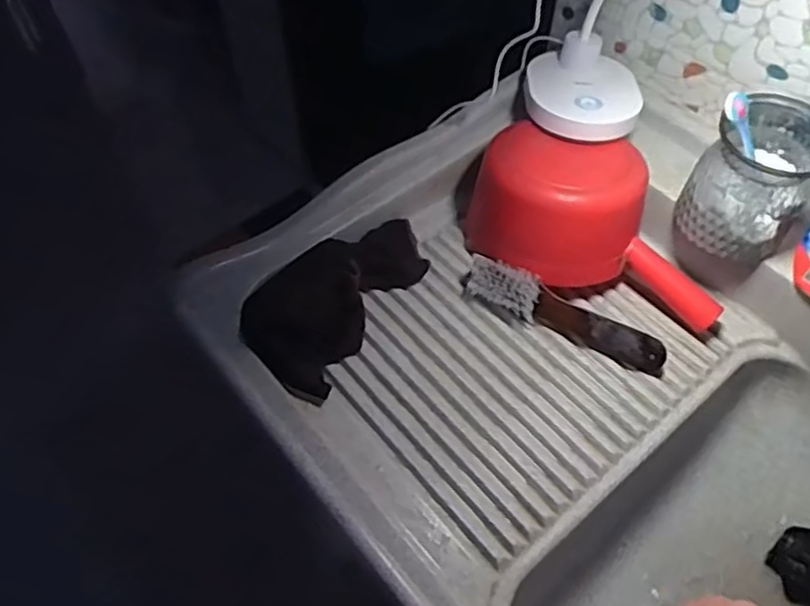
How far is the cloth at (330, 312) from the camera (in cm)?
64.8
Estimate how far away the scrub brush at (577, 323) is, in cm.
65.1
